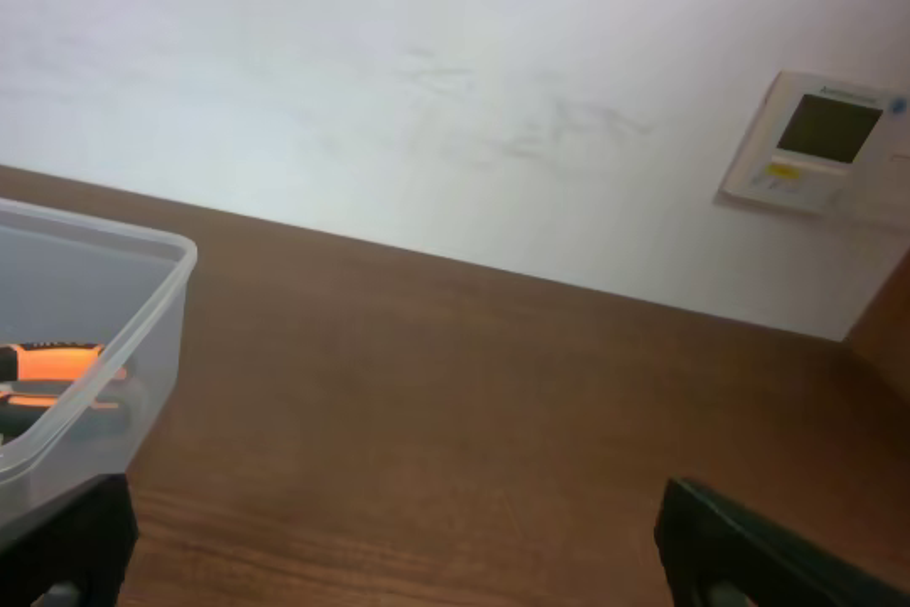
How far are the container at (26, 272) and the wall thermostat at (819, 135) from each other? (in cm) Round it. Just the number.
69
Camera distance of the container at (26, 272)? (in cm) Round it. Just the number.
33
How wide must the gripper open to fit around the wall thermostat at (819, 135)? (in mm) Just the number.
142
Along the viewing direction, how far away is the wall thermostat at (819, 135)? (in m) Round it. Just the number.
0.53
